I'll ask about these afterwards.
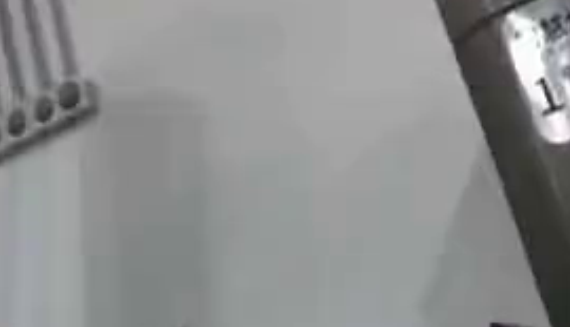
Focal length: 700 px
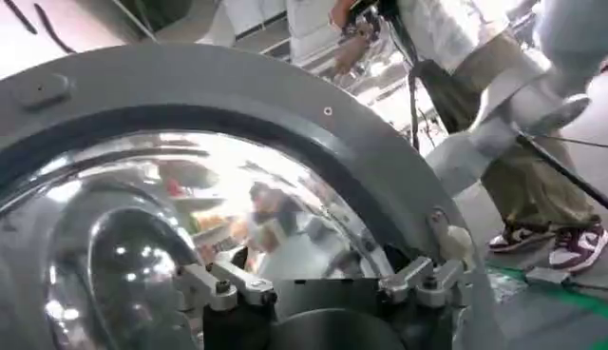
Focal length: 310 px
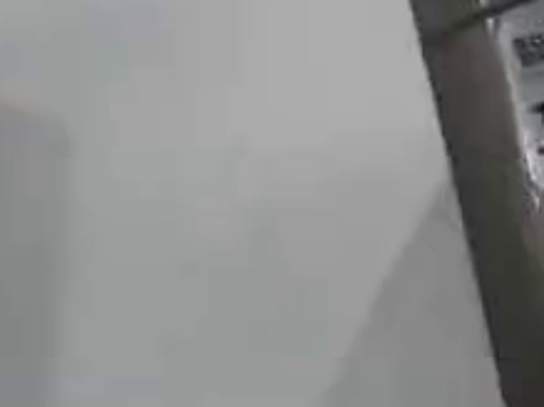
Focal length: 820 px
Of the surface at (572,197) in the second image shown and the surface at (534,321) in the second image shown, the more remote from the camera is the surface at (572,197) in the second image shown.
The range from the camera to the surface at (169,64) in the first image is 1.7 m.
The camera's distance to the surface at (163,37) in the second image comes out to 4.9 m.
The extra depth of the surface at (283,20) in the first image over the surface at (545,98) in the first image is 0.9 m.
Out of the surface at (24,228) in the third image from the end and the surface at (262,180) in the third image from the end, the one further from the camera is the surface at (24,228) in the third image from the end.
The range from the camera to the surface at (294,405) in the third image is 1.3 m.
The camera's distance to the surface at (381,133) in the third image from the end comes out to 1.4 m.
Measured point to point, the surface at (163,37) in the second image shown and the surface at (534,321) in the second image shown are 5.6 m apart.
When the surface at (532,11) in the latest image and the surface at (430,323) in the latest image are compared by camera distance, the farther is the surface at (430,323) in the latest image.
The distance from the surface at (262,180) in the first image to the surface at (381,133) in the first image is 0.3 m.
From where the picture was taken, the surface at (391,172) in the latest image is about 1.3 m away.
